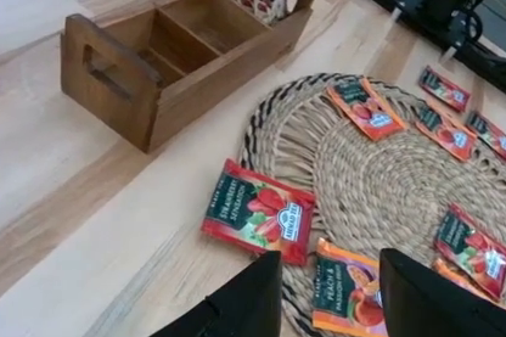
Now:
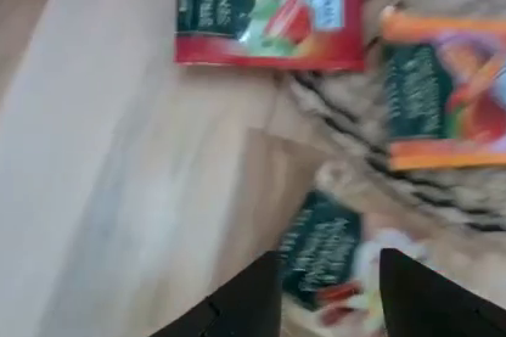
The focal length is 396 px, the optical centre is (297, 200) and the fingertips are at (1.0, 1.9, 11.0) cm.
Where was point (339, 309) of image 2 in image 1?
out of view
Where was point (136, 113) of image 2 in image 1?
[165, 252]
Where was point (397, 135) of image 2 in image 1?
[317, 307]
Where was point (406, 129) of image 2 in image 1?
[323, 306]
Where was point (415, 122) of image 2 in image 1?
[328, 303]
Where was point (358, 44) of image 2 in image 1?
[303, 252]
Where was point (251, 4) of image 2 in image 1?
[249, 215]
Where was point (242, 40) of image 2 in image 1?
[240, 231]
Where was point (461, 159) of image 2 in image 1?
[353, 332]
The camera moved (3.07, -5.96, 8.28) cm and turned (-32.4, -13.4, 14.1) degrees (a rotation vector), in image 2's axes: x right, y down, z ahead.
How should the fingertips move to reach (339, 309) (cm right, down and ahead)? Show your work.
Same point in image 1: out of view, so can't triangulate
Depth ~ 14.8 cm
Right of the camera = (x - centre x) * depth / focal length = (339 - 297) * 14.8 / 396 = 1.6 cm
Down from the camera = (y - centre y) * depth / focal length = (309 - 200) * 14.8 / 396 = 4.1 cm
From the fingertips = (right, down, depth) - fingertips = (1.6, 4.1, 14.8) - (1.0, 1.9, 11.0) = (0.6, 2.2, 3.8) cm
Between the fingers? no
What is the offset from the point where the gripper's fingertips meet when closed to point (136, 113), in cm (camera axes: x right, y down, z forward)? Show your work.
Same point in image 1: (165, 252)
Lens distortion: small
With the camera's turn undone = (165, 252) rotated by (32.4, 13.4, -14.1) degrees = (246, 42)
Disparity in x = 246 - 136 = 110 px
Pixels from centre = 246 - 297 = -51 px
Depth = (focal length * move right - pixels from centre * move ahead) / disparity = (396 * 3.07 - (-51) * 8.28) / 110 = (1215.72 - (-422.28)) / 110 = 1638 / 110 = 14.9 cm
Right of the camera = (x - centre x) * depth / focal length = (136 - 297) * 14.9 / 396 = -6.1 cm
Down from the camera = (y - centre y) * depth / focal length = (113 - 200) * 14.9 / 396 = -3.3 cm
From the fingertips = (right, down, depth) - fingertips = (-6.1, -3.3, 14.9) - (1.0, 1.9, 11.0) = (-7.1, -5.2, 3.9) cm
Between the fingers? no
